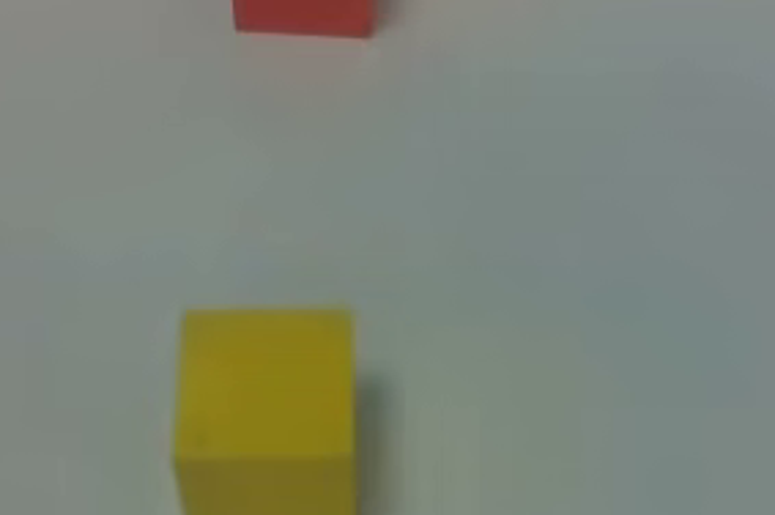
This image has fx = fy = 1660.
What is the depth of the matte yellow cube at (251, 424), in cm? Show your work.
True span ≈ 3.8 cm
Opposite edges: (176, 424), (354, 424)
Apparent span = 354 - 176 = 178 px
Depth = focal length · true span / apparent span = 1660 · 3.8 / 178 = 35.4 cm
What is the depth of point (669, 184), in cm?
45.1
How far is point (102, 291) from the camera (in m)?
0.42
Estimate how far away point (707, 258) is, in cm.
43.6
